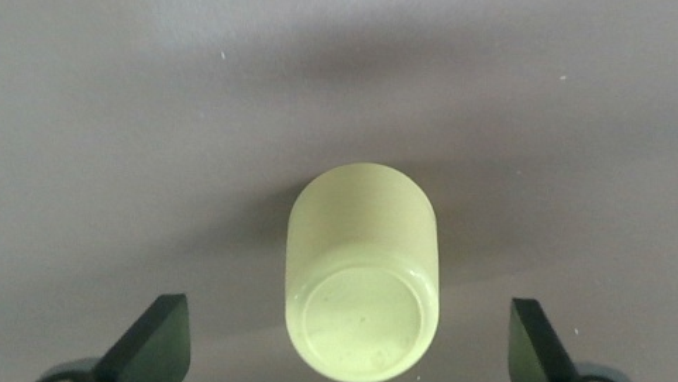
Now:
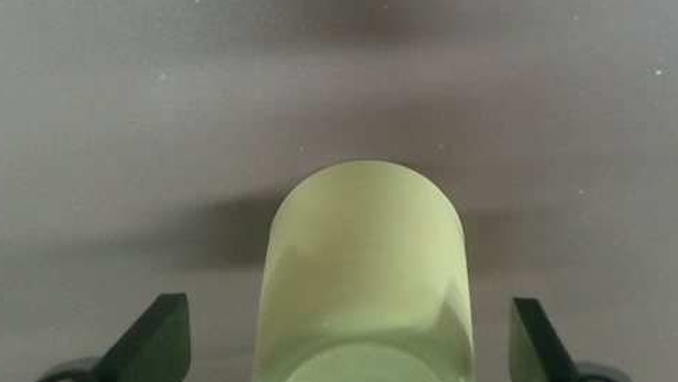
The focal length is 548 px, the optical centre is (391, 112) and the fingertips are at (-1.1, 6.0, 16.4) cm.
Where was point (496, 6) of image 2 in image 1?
[441, 42]
